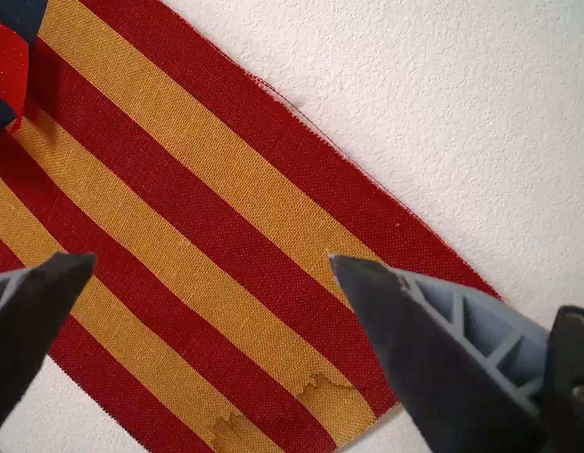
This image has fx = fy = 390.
<question>how far away is the point at (x=299, y=420) from the camera in this shot</question>
<answer>It's roughly 0.367 m from the lens.</answer>
<question>How far is the point at (x=345, y=174) from where the picture was taken?</question>
<answer>It's 0.303 m away.</answer>
<question>Give me the direct distance from the point at (x=299, y=420) to the point at (x=196, y=412).</question>
<answer>I get 0.096 m.</answer>
<question>Is the point at (x=196, y=412) more distant from the camera than 0.2 m?</question>
<answer>yes</answer>
<question>Compute the depth of the point at (x=275, y=394) in camera coordinates.</question>
<answer>Maybe 0.365 m.</answer>
<question>For this image, determine the depth of the point at (x=65, y=360).</question>
<answer>Somewhere near 0.347 m.</answer>
<question>The point at (x=334, y=393) is how far from the camera?</question>
<answer>Close to 0.360 m.</answer>
<question>Depth estimate for the point at (x=229, y=371), please.</question>
<answer>Roughly 0.361 m.</answer>
